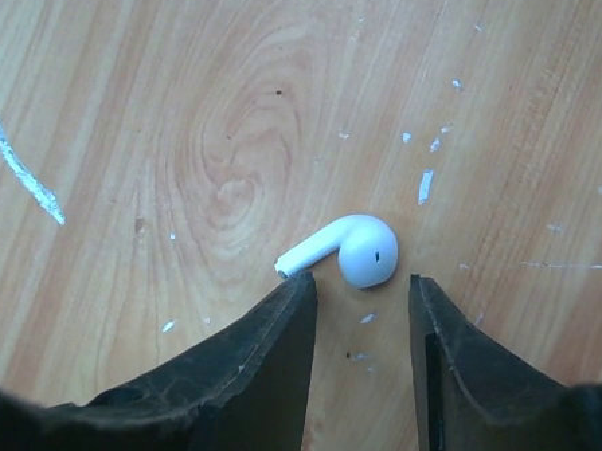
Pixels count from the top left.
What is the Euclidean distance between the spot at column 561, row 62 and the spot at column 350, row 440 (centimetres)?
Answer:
Looks like 11.4 centimetres.
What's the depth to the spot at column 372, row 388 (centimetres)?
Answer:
I'd say 15.5 centimetres.
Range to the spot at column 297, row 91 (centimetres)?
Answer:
14.9 centimetres.
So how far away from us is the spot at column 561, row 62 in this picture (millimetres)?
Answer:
Around 135 millimetres.
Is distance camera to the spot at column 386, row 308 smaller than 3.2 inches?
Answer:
No
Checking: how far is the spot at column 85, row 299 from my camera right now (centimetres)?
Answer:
Roughly 16.7 centimetres.
